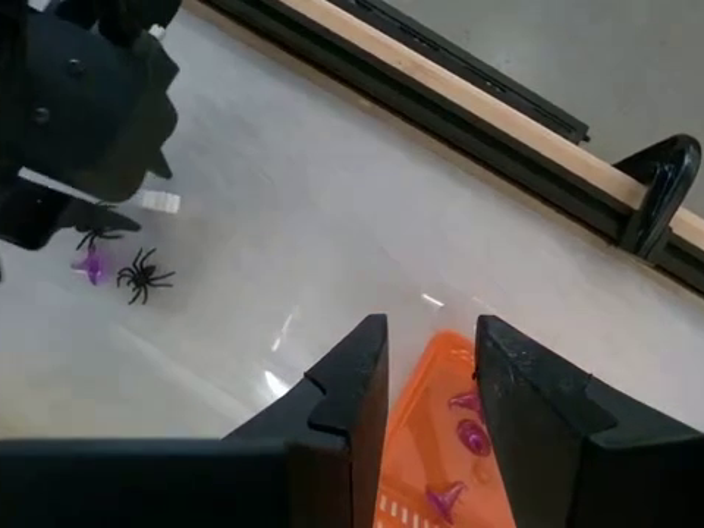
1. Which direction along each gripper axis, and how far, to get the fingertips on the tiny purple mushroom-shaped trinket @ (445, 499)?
right: 2 cm, down: 17 cm and forward: 11 cm
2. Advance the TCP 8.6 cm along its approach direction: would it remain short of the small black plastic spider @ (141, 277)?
yes
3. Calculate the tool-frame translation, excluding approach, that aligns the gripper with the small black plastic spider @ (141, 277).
left: 16 cm and down: 5 cm
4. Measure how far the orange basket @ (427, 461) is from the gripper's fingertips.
around 20 cm
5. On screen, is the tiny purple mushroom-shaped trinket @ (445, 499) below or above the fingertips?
below
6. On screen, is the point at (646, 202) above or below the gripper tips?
above
